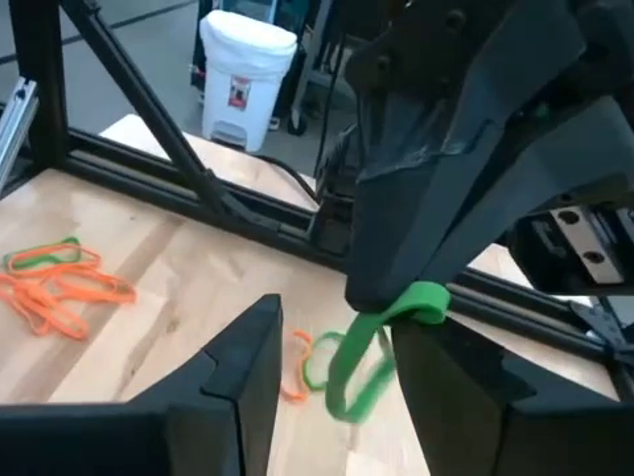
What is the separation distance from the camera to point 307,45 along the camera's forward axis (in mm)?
2678

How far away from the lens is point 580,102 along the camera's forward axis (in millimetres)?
117

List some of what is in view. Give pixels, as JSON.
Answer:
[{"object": "green rubber band", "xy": [370, 347]}]

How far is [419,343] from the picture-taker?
84 millimetres

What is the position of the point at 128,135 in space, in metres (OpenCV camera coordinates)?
(-0.273, -0.148, 0.604)

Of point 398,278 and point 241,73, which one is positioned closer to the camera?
point 398,278

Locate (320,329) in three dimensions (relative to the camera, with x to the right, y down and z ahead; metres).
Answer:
(0.003, 0.095, 0.445)

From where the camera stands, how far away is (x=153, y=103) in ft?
1.445

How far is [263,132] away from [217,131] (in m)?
0.266

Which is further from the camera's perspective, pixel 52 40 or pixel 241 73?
pixel 241 73

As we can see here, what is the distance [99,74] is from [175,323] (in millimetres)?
2509

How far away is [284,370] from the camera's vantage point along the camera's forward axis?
15.49 inches

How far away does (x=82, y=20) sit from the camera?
39.7cm

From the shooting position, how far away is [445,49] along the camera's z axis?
0.110m

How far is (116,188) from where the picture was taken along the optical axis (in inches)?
20.06

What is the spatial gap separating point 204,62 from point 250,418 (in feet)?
8.975

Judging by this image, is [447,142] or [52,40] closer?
[447,142]

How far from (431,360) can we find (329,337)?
37.0 centimetres
